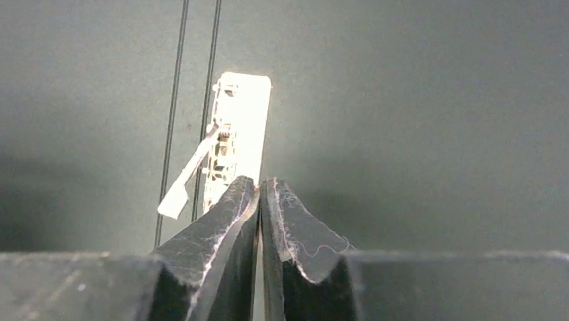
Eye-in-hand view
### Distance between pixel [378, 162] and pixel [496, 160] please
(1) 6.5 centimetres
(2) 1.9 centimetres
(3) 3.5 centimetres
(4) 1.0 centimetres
1

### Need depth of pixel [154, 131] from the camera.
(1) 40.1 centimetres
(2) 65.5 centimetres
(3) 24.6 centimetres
3

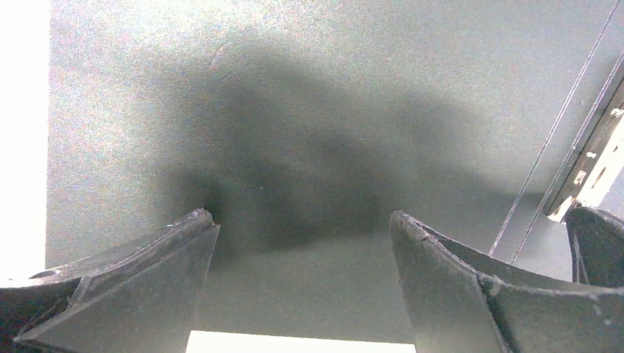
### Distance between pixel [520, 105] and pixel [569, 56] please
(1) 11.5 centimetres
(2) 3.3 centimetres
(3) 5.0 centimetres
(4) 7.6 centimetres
2

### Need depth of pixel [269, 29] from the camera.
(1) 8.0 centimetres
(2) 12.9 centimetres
2

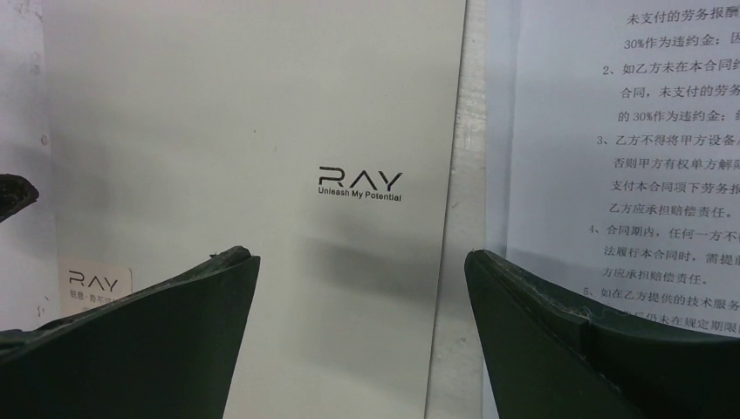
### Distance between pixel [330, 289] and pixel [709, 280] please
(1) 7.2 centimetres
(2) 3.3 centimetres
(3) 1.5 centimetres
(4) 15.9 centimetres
4

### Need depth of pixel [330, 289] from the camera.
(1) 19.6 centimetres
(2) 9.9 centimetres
1

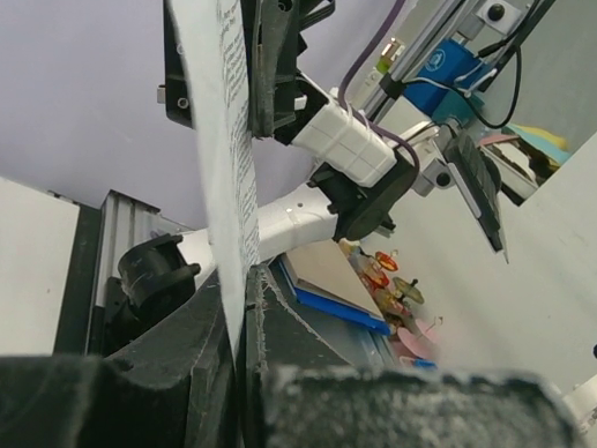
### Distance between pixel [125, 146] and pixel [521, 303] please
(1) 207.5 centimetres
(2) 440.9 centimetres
1

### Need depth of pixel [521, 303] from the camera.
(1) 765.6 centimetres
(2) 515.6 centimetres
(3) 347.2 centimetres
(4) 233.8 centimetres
4

